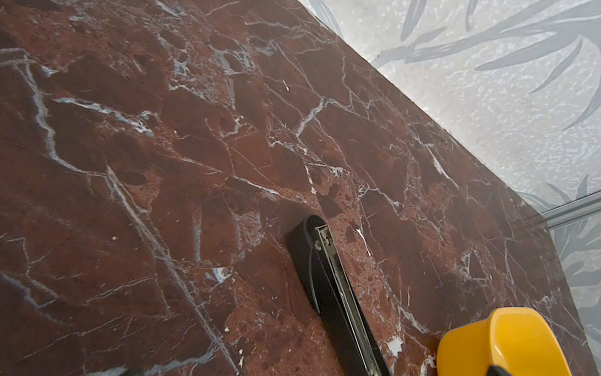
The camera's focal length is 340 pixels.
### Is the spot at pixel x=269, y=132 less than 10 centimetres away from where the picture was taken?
No

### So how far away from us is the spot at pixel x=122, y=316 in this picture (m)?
That's 0.182 metres.

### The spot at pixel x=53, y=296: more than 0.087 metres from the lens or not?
Yes

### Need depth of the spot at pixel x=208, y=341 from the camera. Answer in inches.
Estimated at 8.0 inches.

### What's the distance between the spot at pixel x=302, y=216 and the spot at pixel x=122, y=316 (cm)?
Around 15.1 centimetres.

